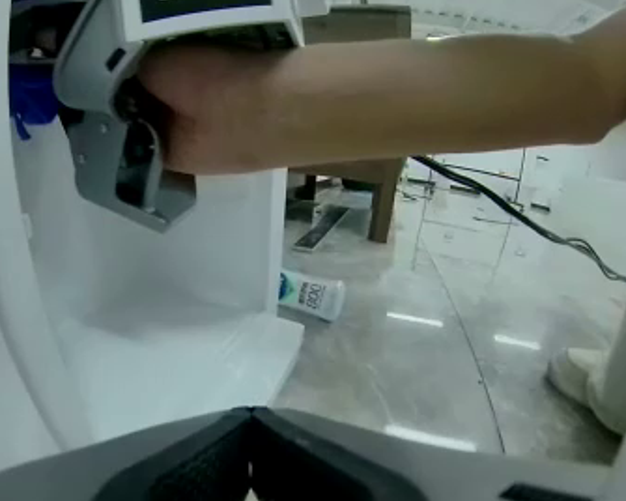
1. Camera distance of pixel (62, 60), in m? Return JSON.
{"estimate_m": 0.076}
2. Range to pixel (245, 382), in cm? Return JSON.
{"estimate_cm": 24.0}
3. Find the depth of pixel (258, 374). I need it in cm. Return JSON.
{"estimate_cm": 25.3}
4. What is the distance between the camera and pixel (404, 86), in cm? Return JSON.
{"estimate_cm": 11.5}
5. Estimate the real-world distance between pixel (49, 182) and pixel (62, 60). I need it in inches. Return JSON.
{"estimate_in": 7.2}
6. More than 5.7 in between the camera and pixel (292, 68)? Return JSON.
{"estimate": false}
